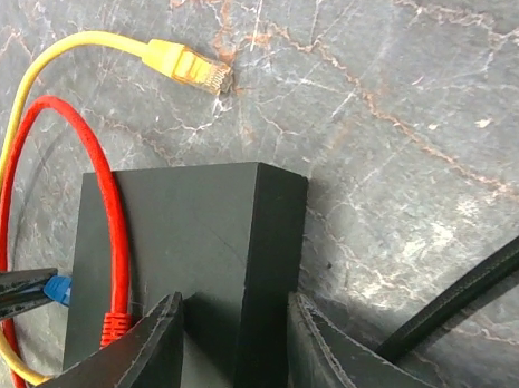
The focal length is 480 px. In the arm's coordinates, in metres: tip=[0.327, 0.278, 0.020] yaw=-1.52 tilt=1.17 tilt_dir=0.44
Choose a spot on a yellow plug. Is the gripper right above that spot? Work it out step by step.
Yellow plug: pixel (167, 57)
Spot straight below the gripper: (236, 303)
Error right in the picture ≈ -0.039 m
Error up in the picture ≈ 0.098 m
Picture right, in the arm's axes = (cos(yaw), sin(yaw)) = (cos(-1.52), sin(-1.52)) = (0.051, -0.999)
Picture up, in the arm's axes = (-sin(yaw), cos(yaw)) = (0.999, 0.051)
Move = error right × picture right + error up × picture up = -0.039 × (0.051, -0.999) + 0.098 × (0.999, 0.051) = (0.096, 0.044) m
Target = tip + move = (0.327, 0.278) + (0.096, 0.044) = (0.423, 0.322) m
Length of the move = √(0.096² + 0.044²) = 0.106 m
Lined up (within 0.02 m)? 0.106 ≥ 0.02, so no
